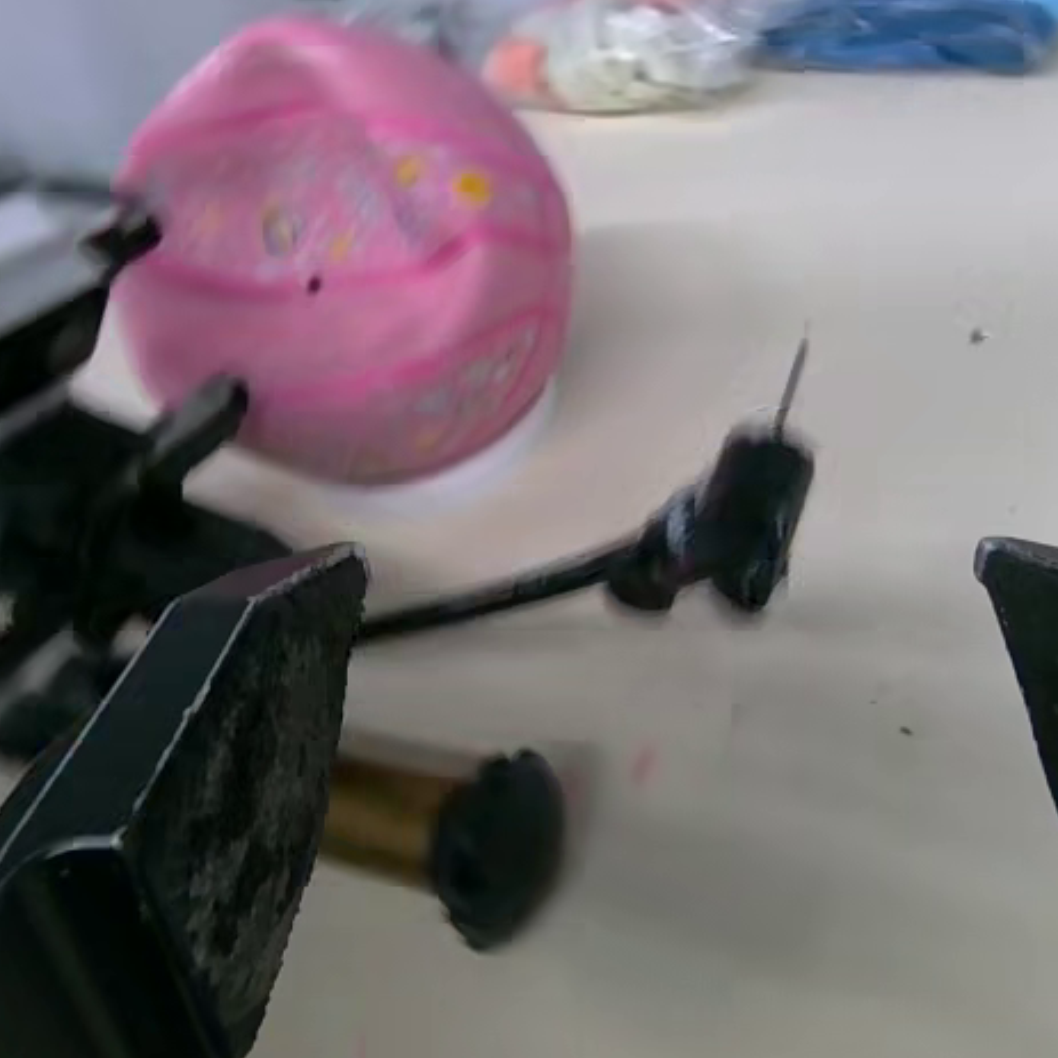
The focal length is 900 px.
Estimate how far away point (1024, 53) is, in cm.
48.6
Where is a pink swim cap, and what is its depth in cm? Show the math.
Location: (359, 259)
Edge pixels: (131, 145), (556, 358)
Size in pixels = √((556 - 131)² + (358 - 145)²) = 475 px
Actual size ≈ 17.7 cm
Distance from the camera = focal length · actual size / size in pixels = 900 · 17.7 / 475 = 33.5 cm
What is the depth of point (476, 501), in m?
0.349
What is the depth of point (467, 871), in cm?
20.2
